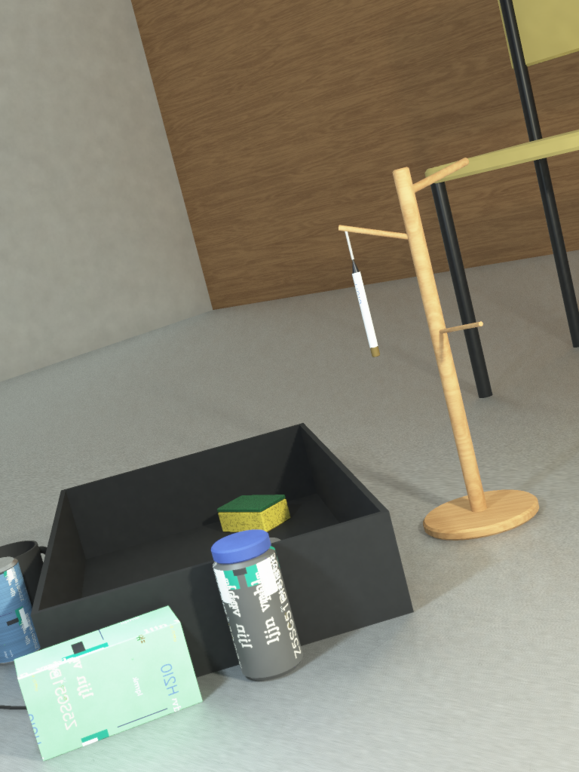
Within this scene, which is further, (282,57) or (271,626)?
(282,57)

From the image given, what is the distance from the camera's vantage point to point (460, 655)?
1122mm

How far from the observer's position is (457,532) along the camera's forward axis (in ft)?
4.755

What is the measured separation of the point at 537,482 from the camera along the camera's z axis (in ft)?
5.286

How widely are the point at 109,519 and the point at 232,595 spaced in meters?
0.672

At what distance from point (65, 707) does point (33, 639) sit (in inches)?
12.65

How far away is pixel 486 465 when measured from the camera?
1.760 metres

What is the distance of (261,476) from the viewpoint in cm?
182.2

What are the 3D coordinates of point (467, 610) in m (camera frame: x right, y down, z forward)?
(0.194, 0.243, 1.227)

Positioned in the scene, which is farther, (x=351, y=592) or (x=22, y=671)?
(x=351, y=592)

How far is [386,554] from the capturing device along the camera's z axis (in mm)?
1246

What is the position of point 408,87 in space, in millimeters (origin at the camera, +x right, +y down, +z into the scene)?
(490, -1231, 4667)

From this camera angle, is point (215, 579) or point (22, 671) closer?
point (22, 671)

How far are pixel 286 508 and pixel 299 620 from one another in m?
0.489

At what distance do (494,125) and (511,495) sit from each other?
125.26 inches

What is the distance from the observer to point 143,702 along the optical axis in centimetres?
114.8

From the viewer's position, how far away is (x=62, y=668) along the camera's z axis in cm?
112.0
